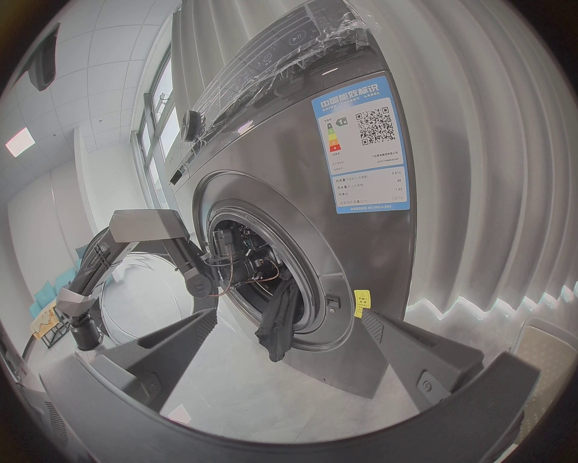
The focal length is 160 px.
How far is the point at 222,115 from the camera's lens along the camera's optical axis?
0.166 metres

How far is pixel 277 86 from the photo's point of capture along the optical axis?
0.120 metres

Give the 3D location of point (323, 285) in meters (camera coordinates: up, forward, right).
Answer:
(-0.076, 0.213, 0.048)

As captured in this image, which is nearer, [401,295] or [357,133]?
[357,133]

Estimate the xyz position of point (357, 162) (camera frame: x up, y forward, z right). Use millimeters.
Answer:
(58, 118, 57)

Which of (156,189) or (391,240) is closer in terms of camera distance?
(391,240)

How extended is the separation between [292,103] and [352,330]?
0.992 feet

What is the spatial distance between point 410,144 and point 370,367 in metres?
0.361

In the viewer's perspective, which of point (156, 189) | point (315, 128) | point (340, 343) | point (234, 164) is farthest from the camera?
point (156, 189)

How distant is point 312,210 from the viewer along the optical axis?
165 mm

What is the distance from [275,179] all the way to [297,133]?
5.8 cm

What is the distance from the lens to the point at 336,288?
0.200 meters

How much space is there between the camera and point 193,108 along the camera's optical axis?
215 mm

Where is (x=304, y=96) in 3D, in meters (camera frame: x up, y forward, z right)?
(0.123, 0.114, 0.014)

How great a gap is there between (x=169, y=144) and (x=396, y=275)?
106.66 inches

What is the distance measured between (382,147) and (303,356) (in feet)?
1.596

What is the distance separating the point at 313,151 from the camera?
13.5cm

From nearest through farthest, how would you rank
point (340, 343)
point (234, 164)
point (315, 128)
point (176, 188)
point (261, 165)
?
point (315, 128), point (261, 165), point (234, 164), point (340, 343), point (176, 188)

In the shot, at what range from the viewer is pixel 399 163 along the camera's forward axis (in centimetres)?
10.0

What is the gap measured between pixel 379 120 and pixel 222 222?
0.333 metres

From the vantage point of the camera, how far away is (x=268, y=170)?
17.5 cm

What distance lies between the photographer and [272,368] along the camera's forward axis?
498 millimetres

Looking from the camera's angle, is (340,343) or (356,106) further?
(340,343)
